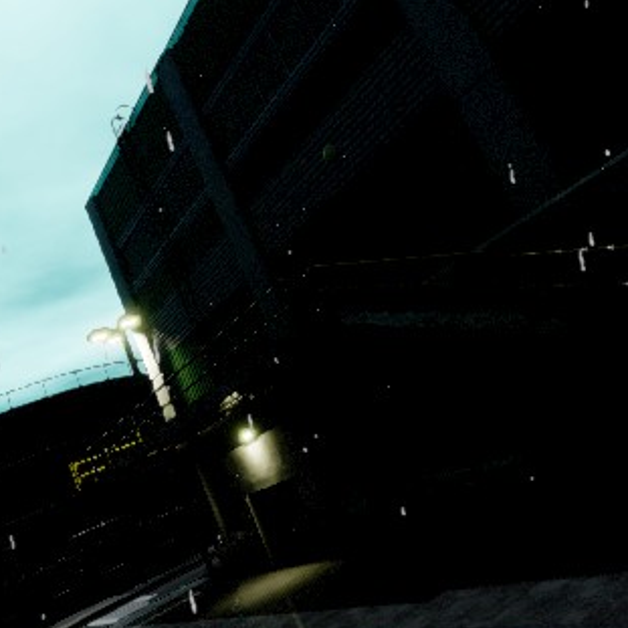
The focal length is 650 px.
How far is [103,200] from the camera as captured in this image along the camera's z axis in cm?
2404

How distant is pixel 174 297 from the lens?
70.4 ft

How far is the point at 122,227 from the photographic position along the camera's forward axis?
76.6 ft

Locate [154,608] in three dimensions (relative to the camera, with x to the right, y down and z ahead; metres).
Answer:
(-5.91, 10.66, 23.72)

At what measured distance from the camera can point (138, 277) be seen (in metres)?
23.5

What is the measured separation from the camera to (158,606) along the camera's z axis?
23774 mm

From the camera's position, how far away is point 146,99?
20115 millimetres

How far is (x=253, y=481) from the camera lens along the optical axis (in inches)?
792

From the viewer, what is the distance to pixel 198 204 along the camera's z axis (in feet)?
62.8

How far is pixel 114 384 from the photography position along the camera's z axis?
137 feet
